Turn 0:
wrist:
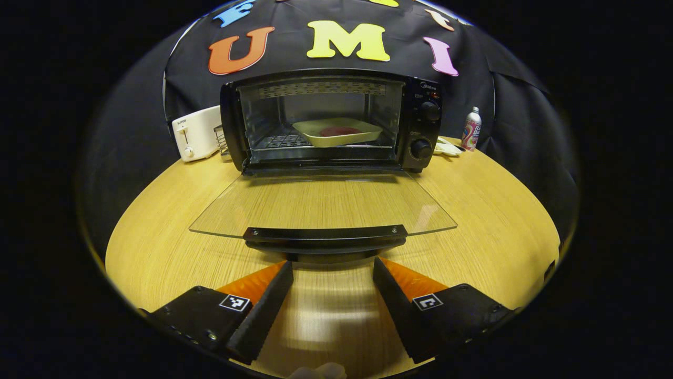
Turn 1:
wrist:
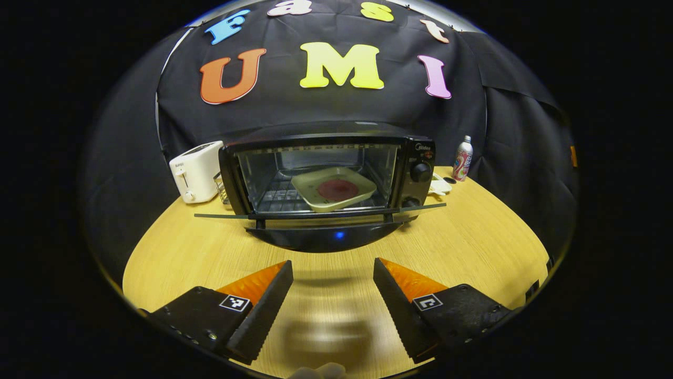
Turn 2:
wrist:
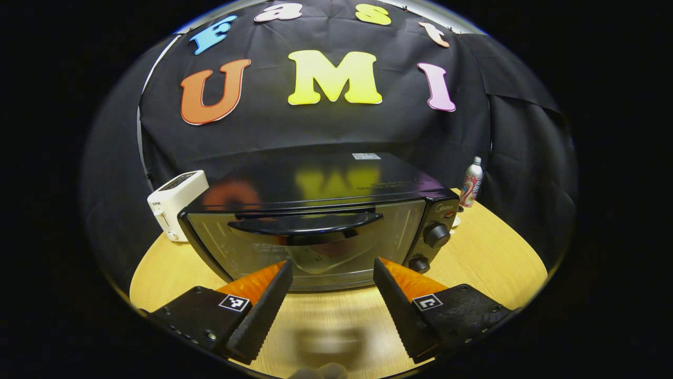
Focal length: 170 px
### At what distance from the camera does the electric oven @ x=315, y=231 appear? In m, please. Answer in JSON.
{"result_m": 0.121}

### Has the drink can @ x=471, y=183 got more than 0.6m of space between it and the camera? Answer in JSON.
{"result": false}

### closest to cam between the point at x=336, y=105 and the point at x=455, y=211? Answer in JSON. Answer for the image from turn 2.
{"result": "point at x=455, y=211"}

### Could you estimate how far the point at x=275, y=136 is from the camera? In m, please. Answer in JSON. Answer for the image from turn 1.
{"result_m": 0.200}

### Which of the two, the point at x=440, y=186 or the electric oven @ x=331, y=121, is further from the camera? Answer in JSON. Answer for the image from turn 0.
{"result": "electric oven @ x=331, y=121"}

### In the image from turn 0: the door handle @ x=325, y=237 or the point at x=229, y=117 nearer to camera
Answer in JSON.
{"result": "door handle @ x=325, y=237"}

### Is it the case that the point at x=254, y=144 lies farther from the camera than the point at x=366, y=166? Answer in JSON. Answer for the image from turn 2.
{"result": true}

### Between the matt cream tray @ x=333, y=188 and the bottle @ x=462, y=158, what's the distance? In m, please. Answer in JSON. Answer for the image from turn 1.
{"result_m": 0.458}

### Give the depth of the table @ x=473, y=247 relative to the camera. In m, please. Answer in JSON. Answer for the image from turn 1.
{"result_m": 0.227}

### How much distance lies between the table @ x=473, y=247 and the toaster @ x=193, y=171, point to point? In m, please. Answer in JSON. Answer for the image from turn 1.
{"result_m": 0.659}

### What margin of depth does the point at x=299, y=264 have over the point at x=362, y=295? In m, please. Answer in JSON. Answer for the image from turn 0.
{"result_m": 0.026}

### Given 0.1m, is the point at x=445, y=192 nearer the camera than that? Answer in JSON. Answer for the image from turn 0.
{"result": false}

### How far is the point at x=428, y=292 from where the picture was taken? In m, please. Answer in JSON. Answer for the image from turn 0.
{"result_m": 0.075}

